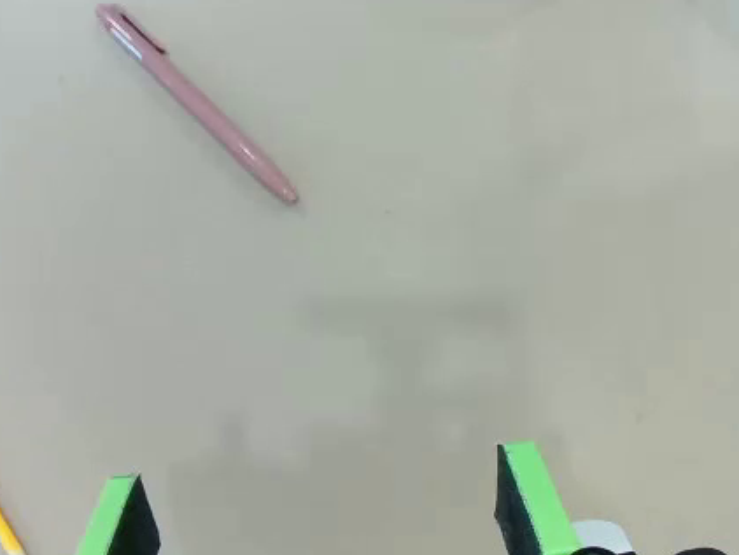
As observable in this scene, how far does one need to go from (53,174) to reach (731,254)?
1.009 feet

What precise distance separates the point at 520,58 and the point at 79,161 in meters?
0.204

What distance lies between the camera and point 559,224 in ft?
0.826

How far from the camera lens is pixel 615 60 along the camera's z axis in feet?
0.851

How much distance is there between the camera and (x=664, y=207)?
250mm

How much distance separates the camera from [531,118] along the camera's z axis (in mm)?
258

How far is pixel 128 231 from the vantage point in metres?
0.263

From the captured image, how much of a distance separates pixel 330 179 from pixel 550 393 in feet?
0.408

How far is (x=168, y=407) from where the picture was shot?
25.2 cm

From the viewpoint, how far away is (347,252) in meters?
0.256

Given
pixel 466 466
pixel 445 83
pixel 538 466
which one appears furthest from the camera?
pixel 445 83

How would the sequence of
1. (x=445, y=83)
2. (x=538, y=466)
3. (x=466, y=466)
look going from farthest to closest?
(x=445, y=83) > (x=466, y=466) > (x=538, y=466)

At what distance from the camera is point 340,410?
248mm

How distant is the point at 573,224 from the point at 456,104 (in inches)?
2.76

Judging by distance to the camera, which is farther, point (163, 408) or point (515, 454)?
point (163, 408)

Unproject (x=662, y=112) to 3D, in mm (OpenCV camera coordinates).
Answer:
(130, -72, 255)

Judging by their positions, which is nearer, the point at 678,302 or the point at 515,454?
the point at 515,454

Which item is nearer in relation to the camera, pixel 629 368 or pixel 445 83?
pixel 629 368

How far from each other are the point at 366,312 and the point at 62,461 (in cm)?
15.1

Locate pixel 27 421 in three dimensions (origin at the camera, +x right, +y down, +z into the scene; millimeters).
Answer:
(-155, 65, 256)

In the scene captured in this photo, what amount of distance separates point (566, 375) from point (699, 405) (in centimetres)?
6.2

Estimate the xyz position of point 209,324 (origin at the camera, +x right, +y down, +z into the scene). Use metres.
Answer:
(-0.066, 0.019, 0.256)

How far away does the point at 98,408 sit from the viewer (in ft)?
0.834
